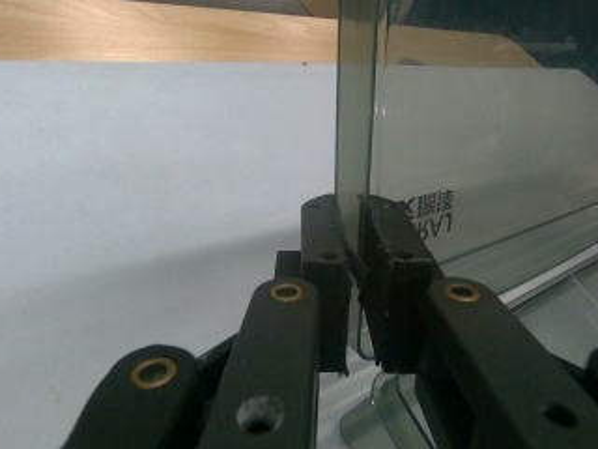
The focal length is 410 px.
farther from camera (pixel <294, 212> vs pixel <236, 309>)	pixel <294, 212>
pixel <369, 206> depth value (inches)	4
extra depth of pixel <565, 302> over pixel <243, 348> (inches)	4
farther from viewpoint pixel <38, 260> vs pixel <232, 19>	pixel <232, 19>
point-to-point distance pixel <294, 212>–pixel <38, 260> (inches)	4
